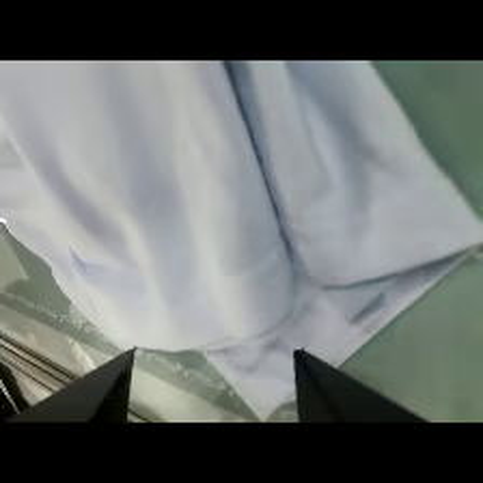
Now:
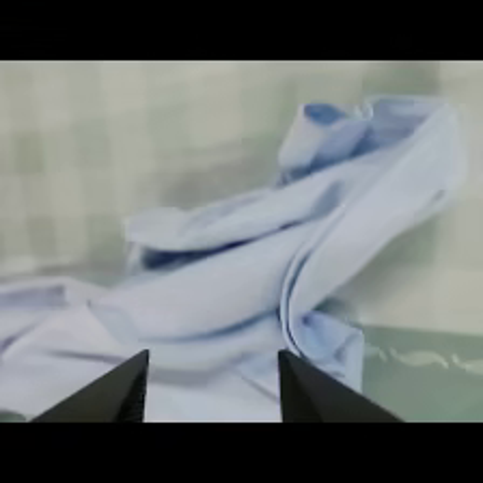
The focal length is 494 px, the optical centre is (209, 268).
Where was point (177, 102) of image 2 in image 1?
out of view
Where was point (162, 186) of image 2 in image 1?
out of view
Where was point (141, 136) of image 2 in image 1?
out of view
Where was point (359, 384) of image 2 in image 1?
out of view
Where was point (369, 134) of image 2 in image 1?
out of view
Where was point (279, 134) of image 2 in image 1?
out of view
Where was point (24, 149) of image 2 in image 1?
out of view
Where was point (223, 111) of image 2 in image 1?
out of view
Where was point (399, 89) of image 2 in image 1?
out of view
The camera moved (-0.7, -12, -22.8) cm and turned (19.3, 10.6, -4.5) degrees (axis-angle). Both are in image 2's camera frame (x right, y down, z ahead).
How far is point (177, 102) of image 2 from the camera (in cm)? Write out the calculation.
In image 1: out of view, so can't triangulate
Depth by eye ≈ 34.2 cm
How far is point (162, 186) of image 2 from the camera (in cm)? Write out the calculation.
In image 1: out of view, so can't triangulate
Depth by eye ≈ 36.7 cm
